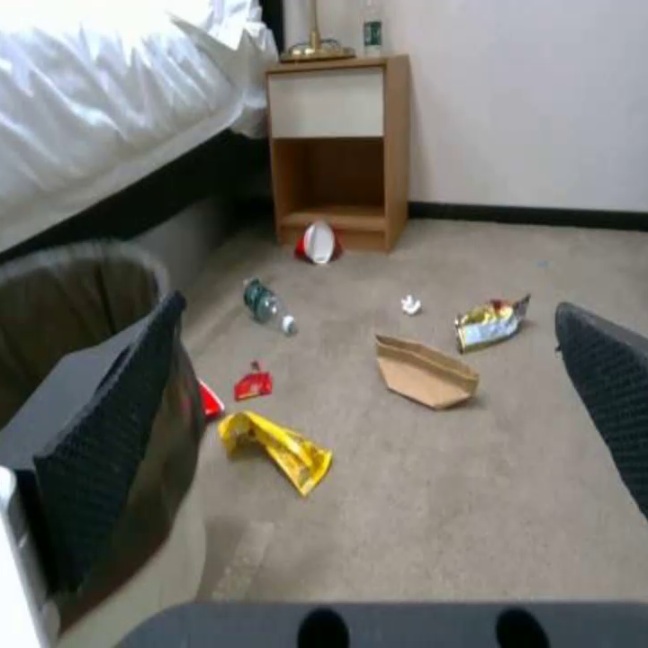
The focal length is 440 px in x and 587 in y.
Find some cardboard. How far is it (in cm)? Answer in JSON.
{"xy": [427, 376], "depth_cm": 80.9}
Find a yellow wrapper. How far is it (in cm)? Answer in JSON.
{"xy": [305, 462], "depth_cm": 66.2}
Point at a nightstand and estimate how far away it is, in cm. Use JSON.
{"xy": [337, 113], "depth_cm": 123.3}
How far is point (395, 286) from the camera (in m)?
1.170
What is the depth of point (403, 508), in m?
0.613
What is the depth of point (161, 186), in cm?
104.2
